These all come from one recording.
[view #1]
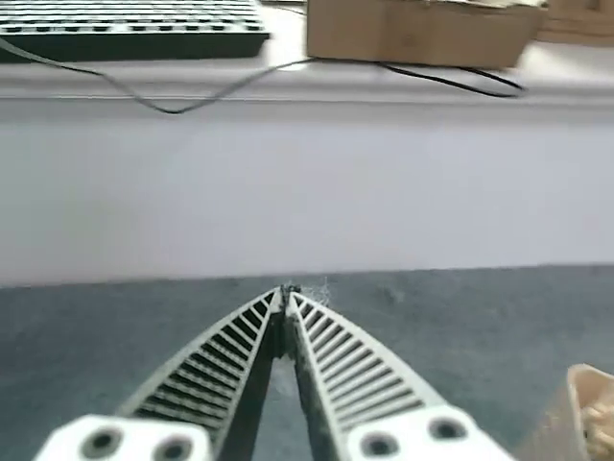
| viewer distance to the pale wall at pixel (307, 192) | 47.4 cm |
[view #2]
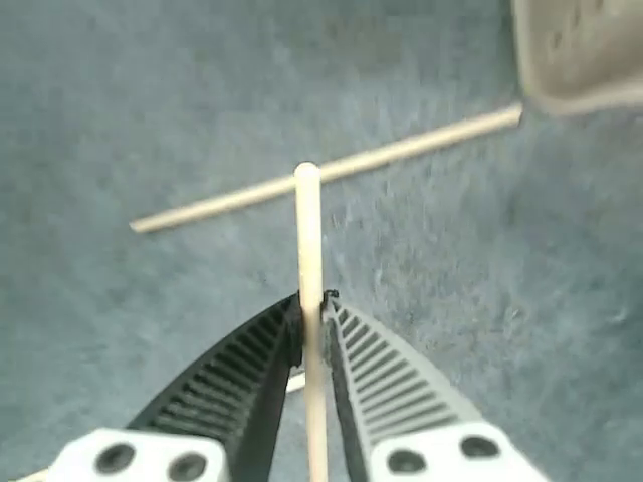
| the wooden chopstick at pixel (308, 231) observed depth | 12.2 cm |
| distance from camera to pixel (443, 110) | 21.2 cm |
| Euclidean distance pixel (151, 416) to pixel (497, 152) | 18.6 cm |
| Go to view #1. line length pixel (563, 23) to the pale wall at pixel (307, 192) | 30.0 cm |
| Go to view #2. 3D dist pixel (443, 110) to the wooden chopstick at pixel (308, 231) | 12.3 cm |
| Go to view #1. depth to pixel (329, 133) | 41.9 cm |
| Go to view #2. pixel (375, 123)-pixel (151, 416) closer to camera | pixel (151, 416) |
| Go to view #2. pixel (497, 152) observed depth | 21.3 cm |
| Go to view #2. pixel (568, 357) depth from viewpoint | 22.4 cm |
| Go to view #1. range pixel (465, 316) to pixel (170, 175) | 38.6 cm |
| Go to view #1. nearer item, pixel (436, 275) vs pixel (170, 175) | pixel (170, 175) |
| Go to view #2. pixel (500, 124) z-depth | 21.1 cm |
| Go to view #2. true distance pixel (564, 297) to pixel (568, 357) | 3.1 cm |
